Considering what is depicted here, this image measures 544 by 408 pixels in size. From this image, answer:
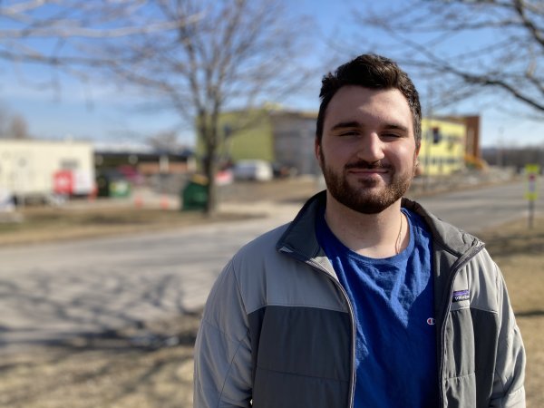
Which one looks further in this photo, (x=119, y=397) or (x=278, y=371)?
(x=119, y=397)

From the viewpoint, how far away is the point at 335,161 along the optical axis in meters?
1.67

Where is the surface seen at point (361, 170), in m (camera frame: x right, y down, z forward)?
(0.31, -0.12, 1.65)

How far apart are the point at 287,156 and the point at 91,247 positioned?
23883mm

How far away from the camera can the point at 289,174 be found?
144 ft

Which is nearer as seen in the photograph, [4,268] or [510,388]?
[510,388]

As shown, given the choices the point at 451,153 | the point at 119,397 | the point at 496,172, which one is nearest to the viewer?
the point at 119,397

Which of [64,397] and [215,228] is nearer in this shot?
[64,397]

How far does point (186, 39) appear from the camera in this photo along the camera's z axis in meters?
3.57

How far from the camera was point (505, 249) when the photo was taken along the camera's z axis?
6.38 meters

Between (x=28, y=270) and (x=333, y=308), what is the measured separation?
31.4 ft

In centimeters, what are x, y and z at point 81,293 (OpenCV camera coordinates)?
(-314, 147, 770)

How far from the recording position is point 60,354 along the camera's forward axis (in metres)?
5.27

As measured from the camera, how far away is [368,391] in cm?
157

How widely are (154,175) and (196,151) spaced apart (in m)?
18.9

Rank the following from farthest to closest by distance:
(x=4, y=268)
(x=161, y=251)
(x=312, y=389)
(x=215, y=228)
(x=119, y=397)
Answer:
(x=215, y=228) > (x=161, y=251) > (x=4, y=268) > (x=119, y=397) > (x=312, y=389)

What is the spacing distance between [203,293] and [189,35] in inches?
186

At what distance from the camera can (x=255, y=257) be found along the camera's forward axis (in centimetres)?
170

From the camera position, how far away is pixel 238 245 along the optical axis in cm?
1216

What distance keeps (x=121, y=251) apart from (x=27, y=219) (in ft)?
31.4

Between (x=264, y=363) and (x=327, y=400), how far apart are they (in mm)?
241

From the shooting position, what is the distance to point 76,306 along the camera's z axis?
6.97 m

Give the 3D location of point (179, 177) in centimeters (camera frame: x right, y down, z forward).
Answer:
(-823, -237, 4144)
